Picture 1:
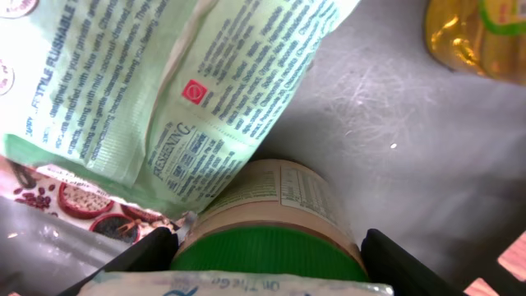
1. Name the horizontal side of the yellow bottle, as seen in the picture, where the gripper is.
left
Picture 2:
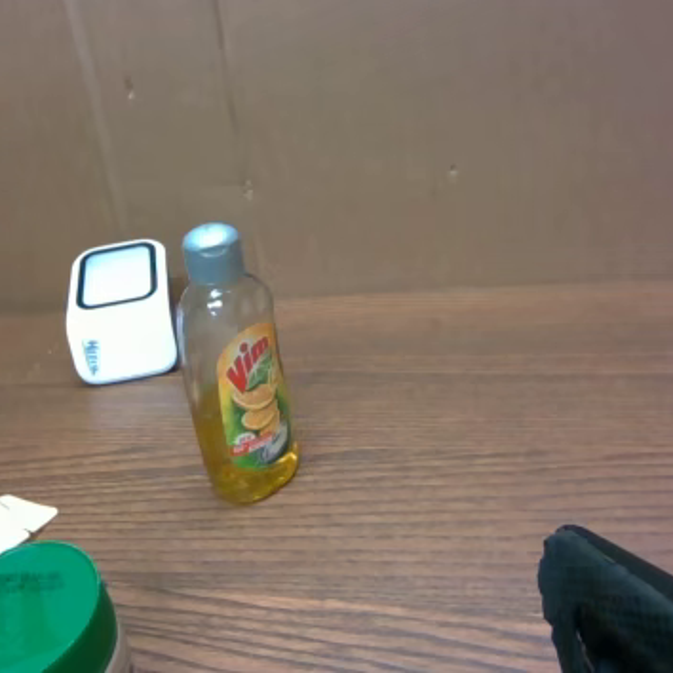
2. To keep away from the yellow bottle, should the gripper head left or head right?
right
